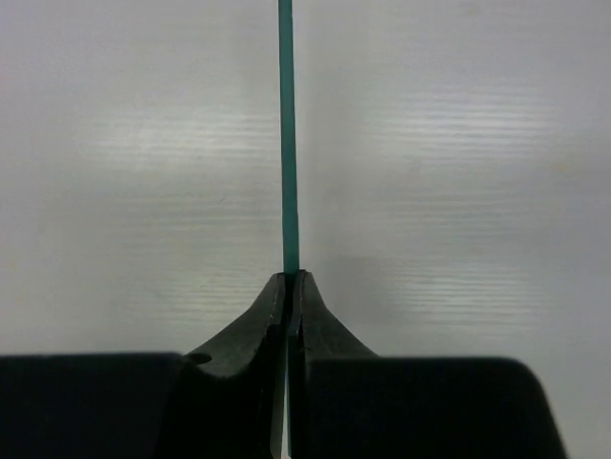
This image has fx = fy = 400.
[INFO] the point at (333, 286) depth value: 7.3in
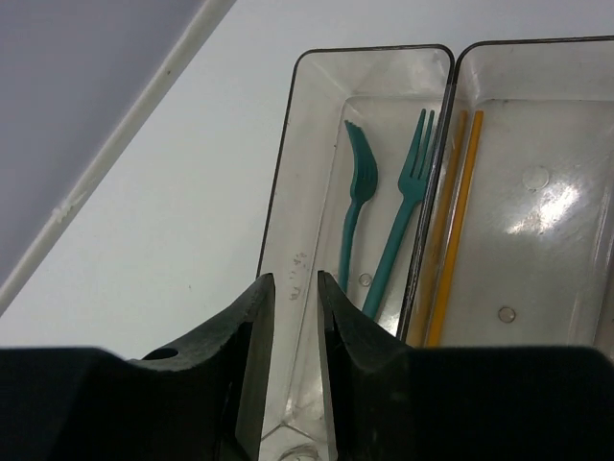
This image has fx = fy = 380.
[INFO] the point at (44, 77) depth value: 11.6in
